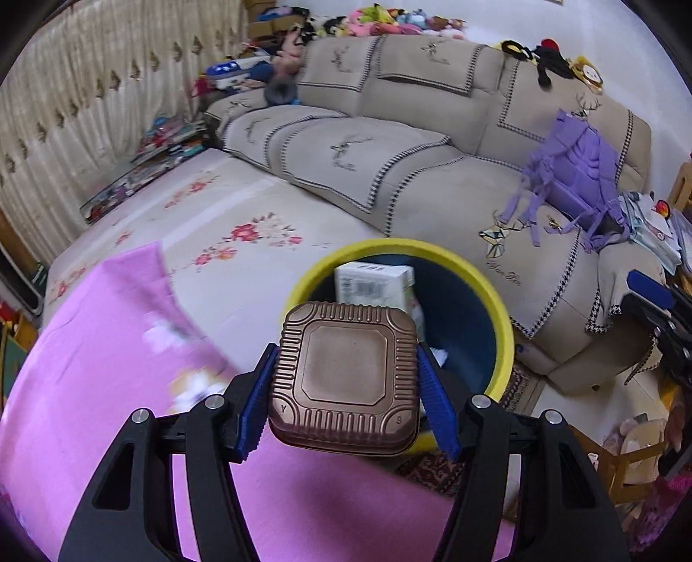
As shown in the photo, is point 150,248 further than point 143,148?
No

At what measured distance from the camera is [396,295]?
26.2 centimetres

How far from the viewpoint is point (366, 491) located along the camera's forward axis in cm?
12.9

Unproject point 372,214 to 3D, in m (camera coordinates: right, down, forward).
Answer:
(0.106, -0.258, 0.949)

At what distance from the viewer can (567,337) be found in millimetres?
555

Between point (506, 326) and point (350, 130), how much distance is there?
1.112m

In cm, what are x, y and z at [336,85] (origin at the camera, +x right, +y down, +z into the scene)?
(-4.2, -127.5, 135.0)

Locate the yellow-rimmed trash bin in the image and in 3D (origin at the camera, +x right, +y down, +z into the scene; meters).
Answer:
(476, 277), at (0.152, -0.009, 0.278)

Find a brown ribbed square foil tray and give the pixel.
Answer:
[346,376]

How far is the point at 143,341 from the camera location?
0.186m

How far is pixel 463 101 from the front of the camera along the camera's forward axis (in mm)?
924

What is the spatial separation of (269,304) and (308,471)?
748 mm

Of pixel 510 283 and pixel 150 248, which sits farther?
pixel 510 283

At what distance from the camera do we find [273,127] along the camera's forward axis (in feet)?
3.996

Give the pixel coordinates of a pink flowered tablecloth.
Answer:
(87, 411)

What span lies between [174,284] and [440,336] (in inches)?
40.00

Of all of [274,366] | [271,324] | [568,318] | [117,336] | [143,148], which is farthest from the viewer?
[143,148]

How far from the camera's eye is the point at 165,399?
0.528ft

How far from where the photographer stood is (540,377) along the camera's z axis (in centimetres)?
73.1

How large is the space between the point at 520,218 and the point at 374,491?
78.7 cm
